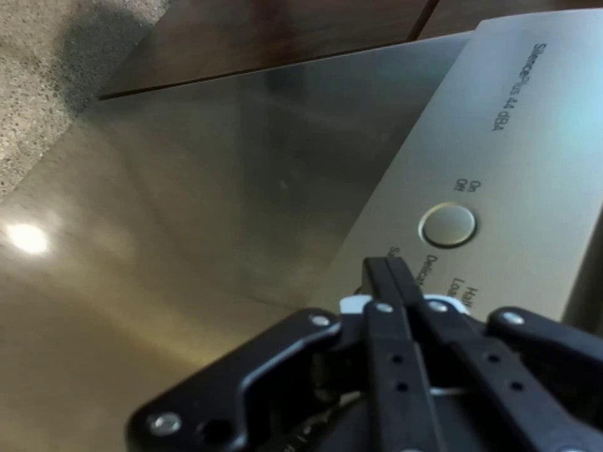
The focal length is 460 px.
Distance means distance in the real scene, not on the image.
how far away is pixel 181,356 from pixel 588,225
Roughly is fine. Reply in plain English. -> Around 20 cm, point to point.
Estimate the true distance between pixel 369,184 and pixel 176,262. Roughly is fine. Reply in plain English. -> The distance is about 15 cm.
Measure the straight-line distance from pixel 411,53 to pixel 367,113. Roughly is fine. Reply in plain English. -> Somewhere around 5 cm.
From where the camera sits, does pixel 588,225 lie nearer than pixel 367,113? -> yes
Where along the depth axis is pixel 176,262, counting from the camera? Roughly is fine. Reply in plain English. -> I'd say 31 cm.
